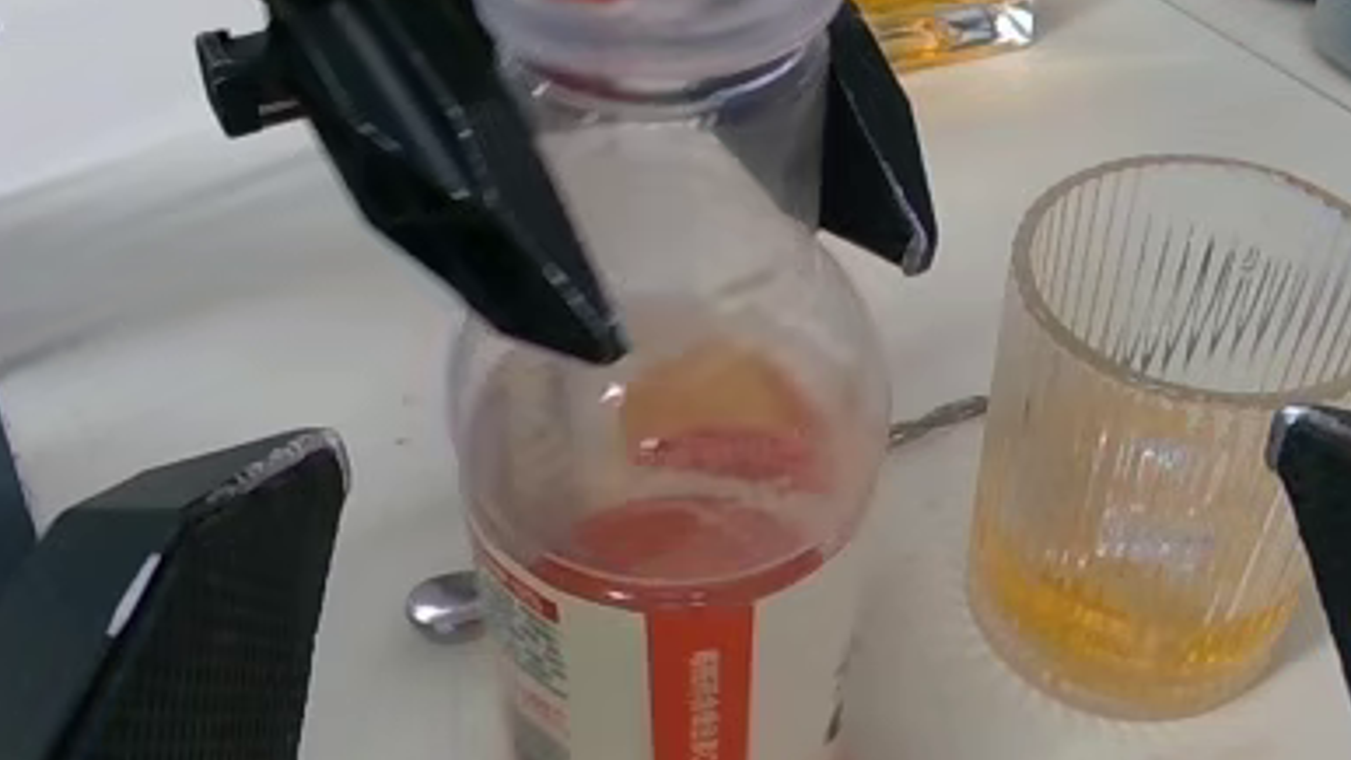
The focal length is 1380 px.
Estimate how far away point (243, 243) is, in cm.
39.7
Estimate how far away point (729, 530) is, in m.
0.175
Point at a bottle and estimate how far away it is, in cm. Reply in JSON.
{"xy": [687, 169], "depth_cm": 14.8}
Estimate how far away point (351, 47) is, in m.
0.172
